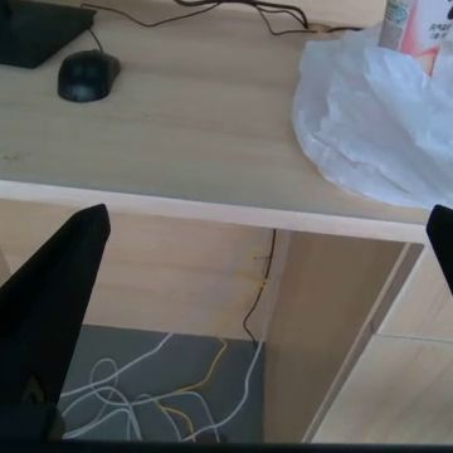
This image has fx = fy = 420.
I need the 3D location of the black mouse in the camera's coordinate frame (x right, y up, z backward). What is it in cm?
-15.2, 16.8, -40.2

